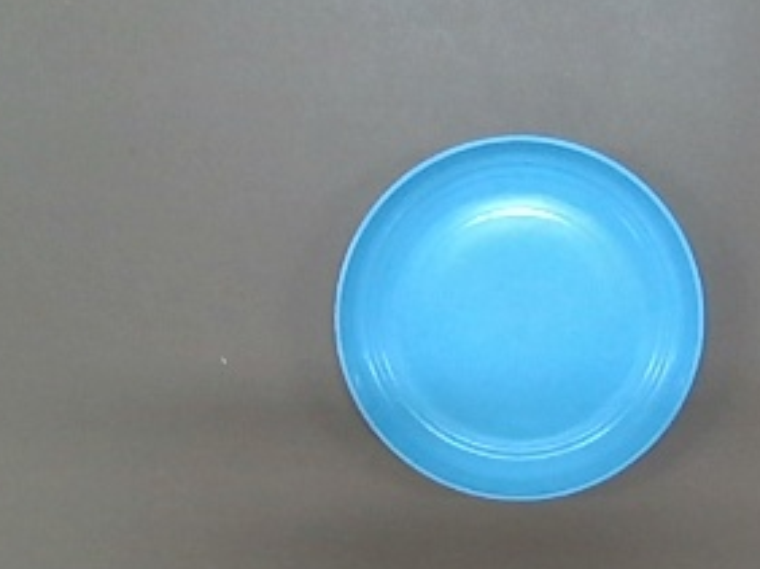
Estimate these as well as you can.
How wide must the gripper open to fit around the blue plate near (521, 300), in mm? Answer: approx. 196 millimetres
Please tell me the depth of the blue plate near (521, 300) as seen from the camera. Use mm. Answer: approx. 574 millimetres
